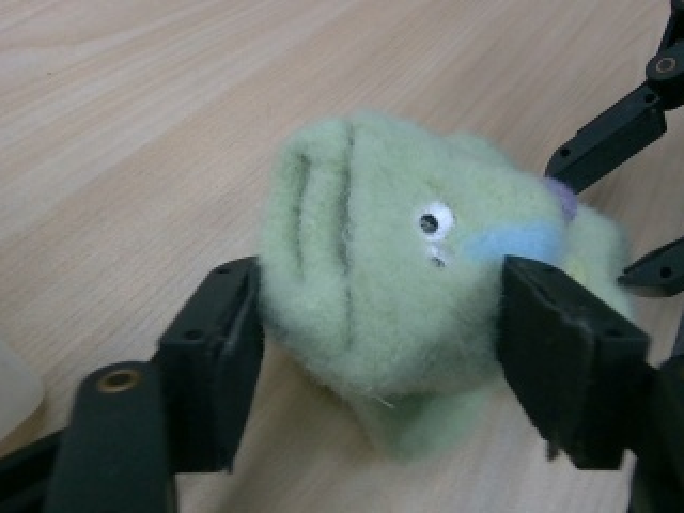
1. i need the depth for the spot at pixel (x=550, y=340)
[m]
around 0.074 meters
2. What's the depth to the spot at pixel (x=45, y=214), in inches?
around 5.5 inches
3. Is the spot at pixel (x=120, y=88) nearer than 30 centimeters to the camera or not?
yes
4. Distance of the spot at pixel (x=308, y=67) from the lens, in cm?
around 19.6 centimeters
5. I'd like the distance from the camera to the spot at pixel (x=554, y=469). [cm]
around 13.7 centimeters
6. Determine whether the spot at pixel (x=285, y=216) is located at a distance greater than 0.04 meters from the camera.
yes
